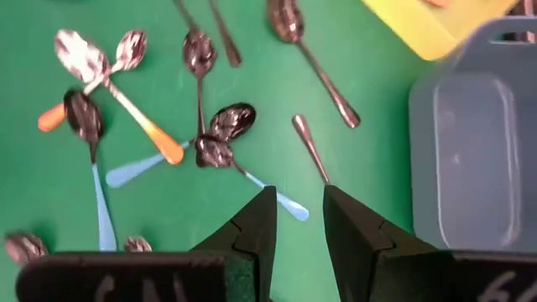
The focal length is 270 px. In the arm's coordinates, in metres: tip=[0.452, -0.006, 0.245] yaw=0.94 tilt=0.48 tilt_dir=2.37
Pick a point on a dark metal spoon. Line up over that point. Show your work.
Dark metal spoon: pixel (25, 247)
Where the gripper would land: (265, 188)
Gap right in the image ≈ -0.272 m
Gap up in the image ≈ -0.068 m
Image right, in the arm's axes = (cos(yaw), sin(yaw)) = (cos(0.94), sin(0.94)) = (0.590, 0.808)
Image up, in the arm's axes = (-sin(yaw), cos(yaw)) = (-0.808, 0.590)
Move = gap right * image right + gap up * image up = -0.272 * (0.590, 0.808) + (-0.068) * (-0.808, 0.590) = (-0.106, -0.260) m
New position = tip + move = (0.452, -0.006) + (-0.106, -0.260) = (0.346, -0.266) m
Length of the move = sqrt((-0.106)^2 + (-0.260)^2) = 0.281 m
Already lined up (within 0.02 m)? 0.281 >= 0.02, so no
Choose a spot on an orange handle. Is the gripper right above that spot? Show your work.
Orange handle: pixel (51, 118)
Where the gripper would land: (265, 188)
Gap right in the image ≈ -0.265 m
Gap up in the image ≈ 0.083 m
Image right, in the arm's axes = (cos(yaw), sin(yaw)) = (cos(0.94), sin(0.94)) = (0.590, 0.808)
Image up, in the arm's axes = (-sin(yaw), cos(yaw)) = (-0.808, 0.590)
Move = gap right * image right + gap up * image up = -0.265 * (0.590, 0.808) + 0.083 * (-0.808, 0.590) = (-0.223, -0.165) m
New position = tip + move = (0.452, -0.006) + (-0.223, -0.165) = (0.229, -0.171) m
Length of the move = sqrt((-0.223)^2 + (-0.165)^2) = 0.277 m
Lined up (within 0.02 m)? 0.277 >= 0.02, so no
